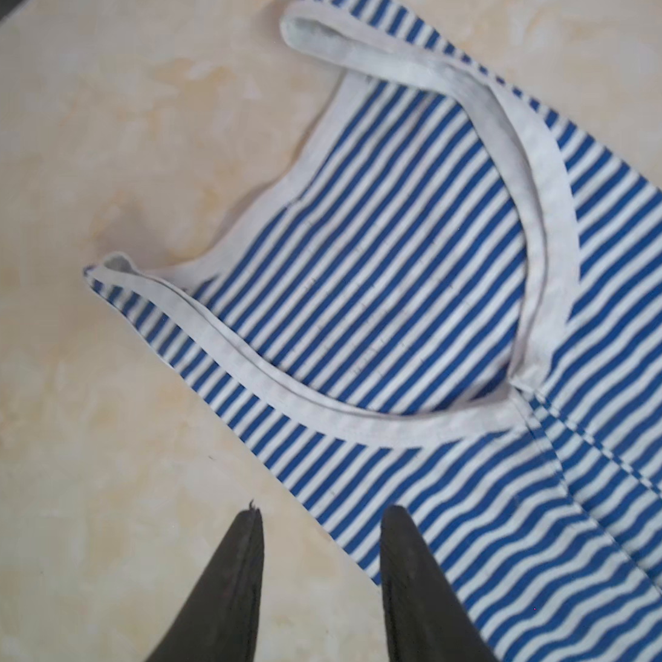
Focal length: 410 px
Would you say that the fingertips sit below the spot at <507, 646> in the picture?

no

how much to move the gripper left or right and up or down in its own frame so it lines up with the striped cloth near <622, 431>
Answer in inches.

5.7 inches right, 1.7 inches down

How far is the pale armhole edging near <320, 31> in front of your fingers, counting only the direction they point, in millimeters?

roughly 190 millimeters

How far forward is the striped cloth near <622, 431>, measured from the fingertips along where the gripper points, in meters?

roughly 0.081 meters

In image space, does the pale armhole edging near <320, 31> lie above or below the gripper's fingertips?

above

